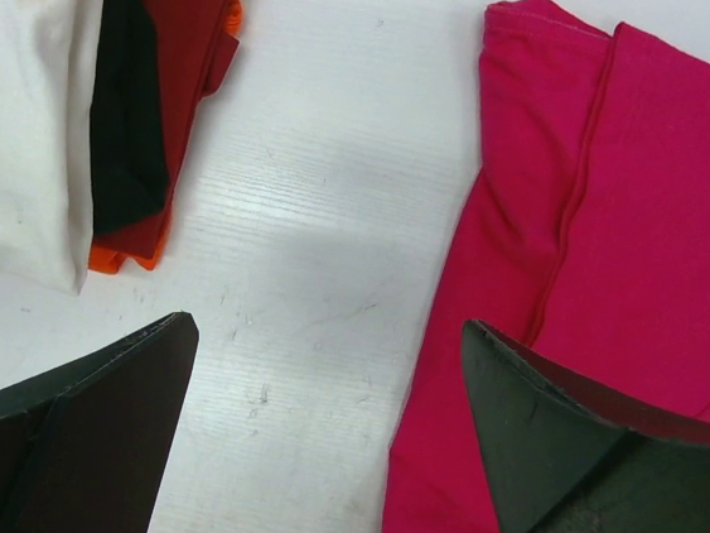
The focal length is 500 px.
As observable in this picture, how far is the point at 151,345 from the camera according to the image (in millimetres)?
118

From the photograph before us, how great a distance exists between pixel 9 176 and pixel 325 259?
0.158 meters

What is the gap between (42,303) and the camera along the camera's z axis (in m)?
0.289

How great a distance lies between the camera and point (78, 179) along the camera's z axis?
8.43 inches

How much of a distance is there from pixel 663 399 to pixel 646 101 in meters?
0.166

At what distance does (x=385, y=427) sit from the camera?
30.2cm

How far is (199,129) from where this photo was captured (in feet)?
0.914

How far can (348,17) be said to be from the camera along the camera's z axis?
27.2 cm

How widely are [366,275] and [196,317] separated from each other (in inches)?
4.09

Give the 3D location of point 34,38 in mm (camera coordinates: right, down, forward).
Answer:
(-116, -83, 176)

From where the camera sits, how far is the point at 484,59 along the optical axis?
0.887 ft

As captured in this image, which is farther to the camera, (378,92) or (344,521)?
(344,521)

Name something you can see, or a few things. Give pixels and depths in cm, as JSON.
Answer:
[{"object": "crimson t-shirt", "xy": [598, 216], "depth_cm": 26.6}, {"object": "cream t-shirt", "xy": [5, 115], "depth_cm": 18.4}]

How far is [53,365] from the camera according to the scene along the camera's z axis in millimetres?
294

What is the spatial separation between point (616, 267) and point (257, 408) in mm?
220

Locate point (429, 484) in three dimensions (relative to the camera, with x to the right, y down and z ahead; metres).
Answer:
(0.045, 0.132, 0.300)

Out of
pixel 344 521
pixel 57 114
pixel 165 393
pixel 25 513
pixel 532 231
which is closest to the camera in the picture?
pixel 25 513
